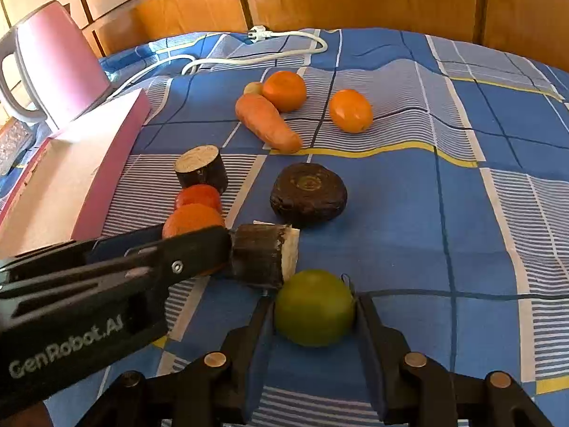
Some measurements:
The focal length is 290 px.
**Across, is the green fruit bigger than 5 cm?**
Nope

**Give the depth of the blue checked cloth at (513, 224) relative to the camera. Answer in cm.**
About 14.9 cm

